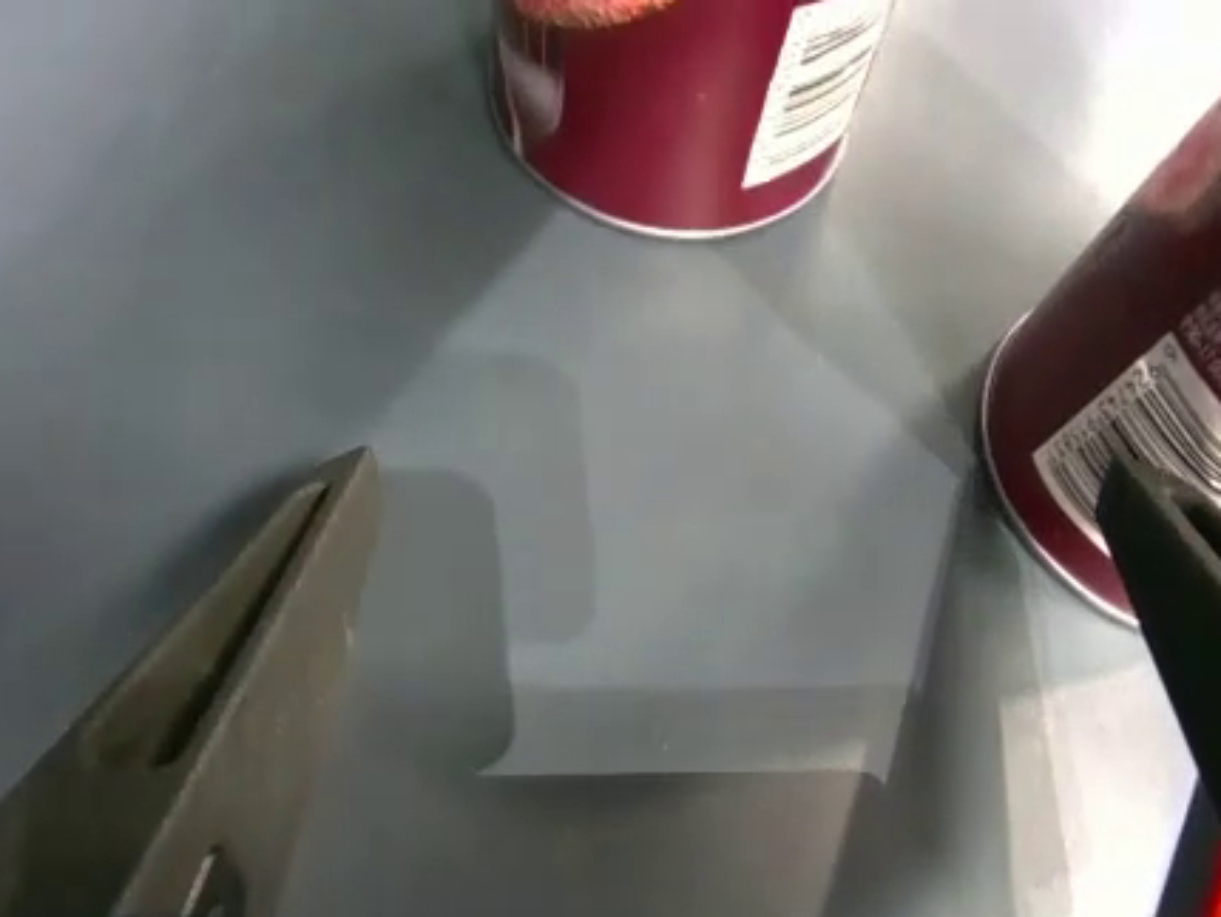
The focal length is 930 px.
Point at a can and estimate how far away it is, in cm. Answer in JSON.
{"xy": [674, 100], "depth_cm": 13.6}
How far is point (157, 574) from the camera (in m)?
0.132
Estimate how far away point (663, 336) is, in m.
0.157
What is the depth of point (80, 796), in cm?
7.3
